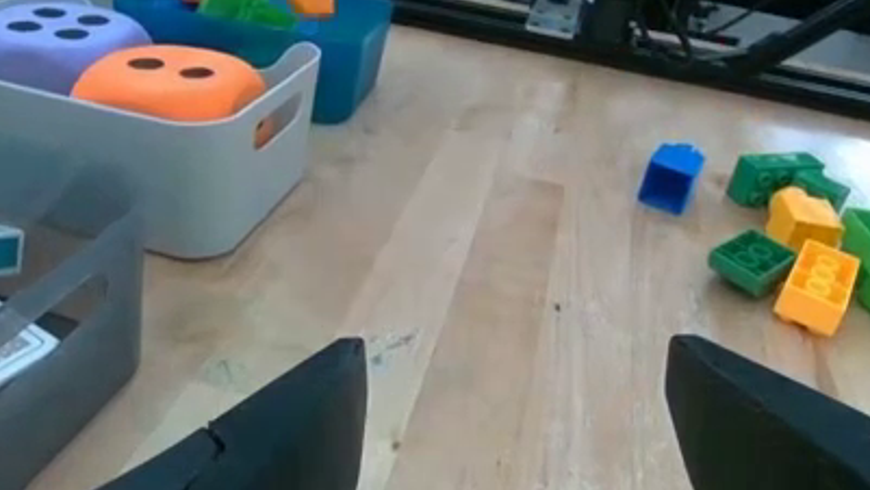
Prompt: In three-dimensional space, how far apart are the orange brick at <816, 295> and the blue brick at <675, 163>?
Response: 135 millimeters.

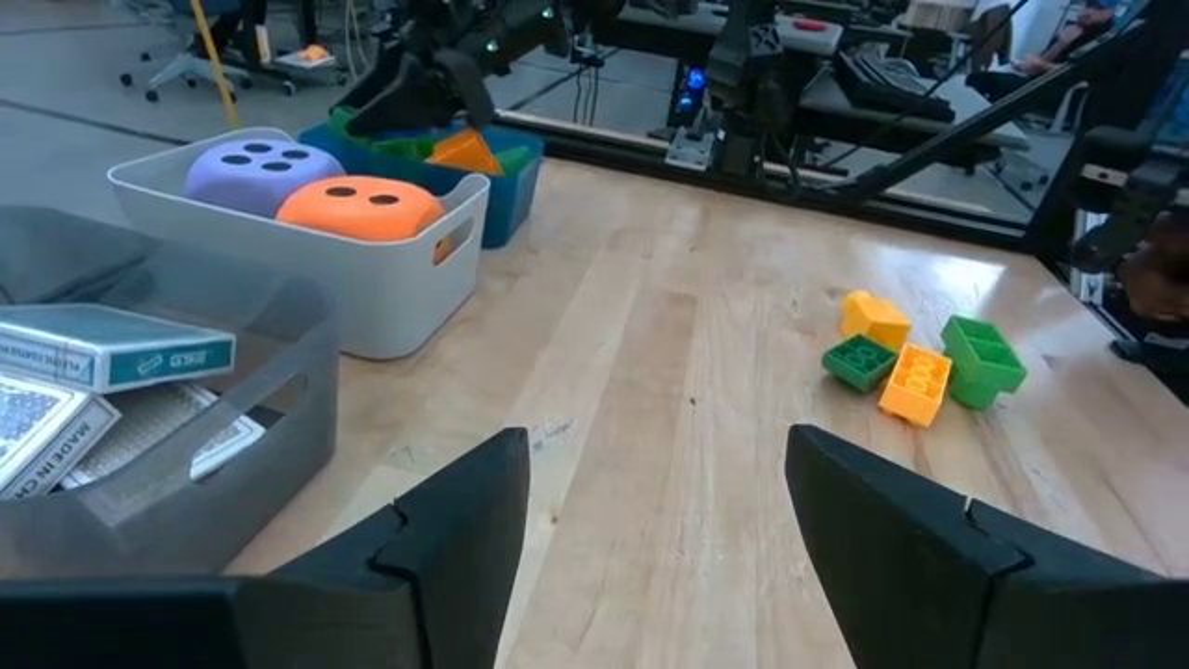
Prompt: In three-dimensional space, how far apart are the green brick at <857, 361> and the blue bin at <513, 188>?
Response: 294 millimeters.

